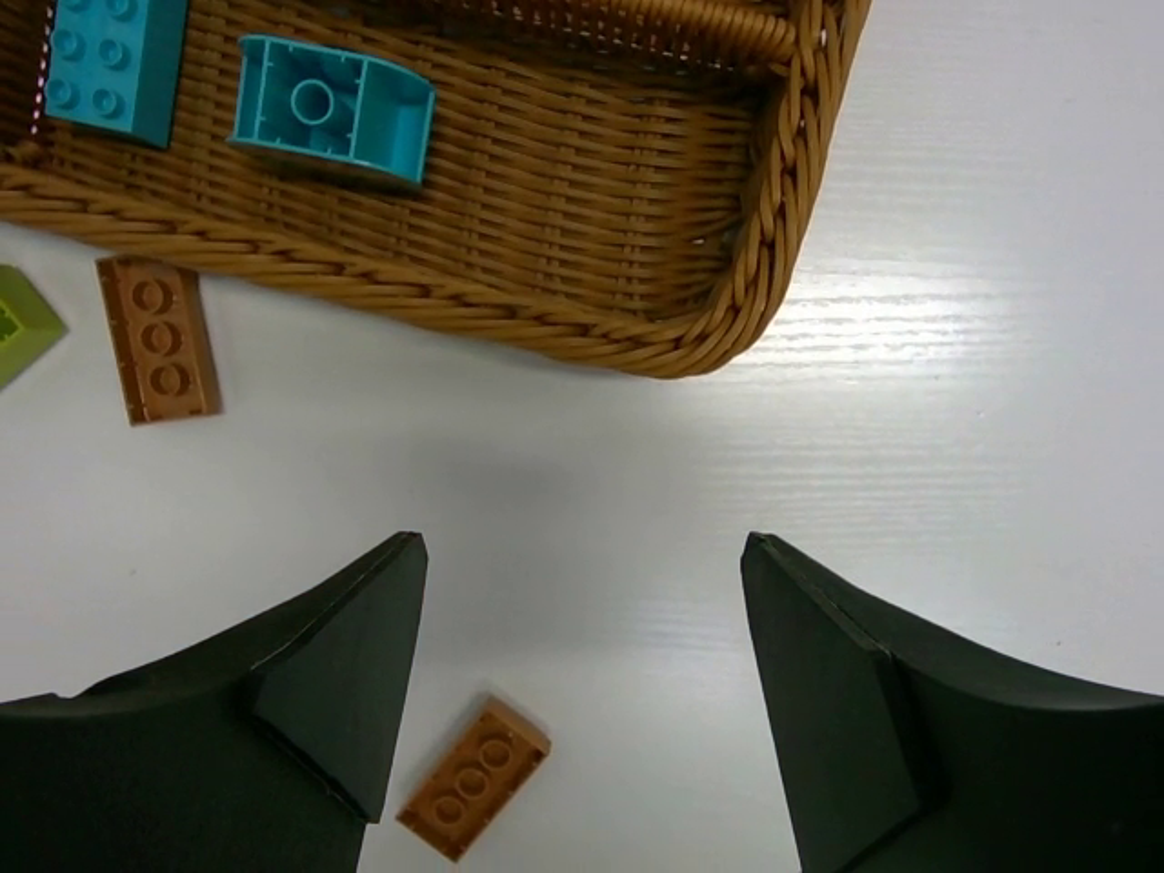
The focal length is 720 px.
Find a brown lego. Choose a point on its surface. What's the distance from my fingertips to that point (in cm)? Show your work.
Where the fingertips would meet: at (581, 549), depth ≈ 14.9 cm
Brown lego: at (491, 762), depth ≈ 28.3 cm
Forward = object depth − fingertip depth = 28.3 − 14.9 = 13.4 cm
Right of the fingertips ≈ -3.8 cm
Down from the fingertips ≈ 10.5 cm
Total distance = √(forward² + right² + down²) = √(13.4² + (-3.8)² + 10.5²) = 17.4 cm
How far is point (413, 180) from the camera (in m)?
0.23
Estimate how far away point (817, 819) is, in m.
0.10
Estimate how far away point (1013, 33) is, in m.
0.25
